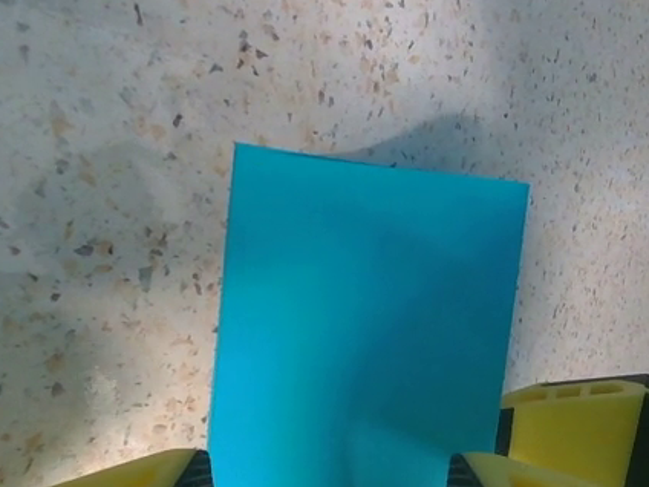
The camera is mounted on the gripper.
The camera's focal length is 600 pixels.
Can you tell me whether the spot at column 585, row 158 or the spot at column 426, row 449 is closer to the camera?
The spot at column 426, row 449, it seems.
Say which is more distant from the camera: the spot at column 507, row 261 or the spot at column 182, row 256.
The spot at column 507, row 261 is further.
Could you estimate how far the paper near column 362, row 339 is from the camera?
About 0.145 meters.
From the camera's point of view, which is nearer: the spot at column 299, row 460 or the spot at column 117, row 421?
The spot at column 117, row 421.
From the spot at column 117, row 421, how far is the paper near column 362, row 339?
Straight line: 0.063 meters.
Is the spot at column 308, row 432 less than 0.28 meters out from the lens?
Yes.
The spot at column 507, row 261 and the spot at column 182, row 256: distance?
I'd say 0.089 meters.
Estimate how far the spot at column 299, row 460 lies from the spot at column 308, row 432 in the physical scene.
I'd say 0.007 meters.
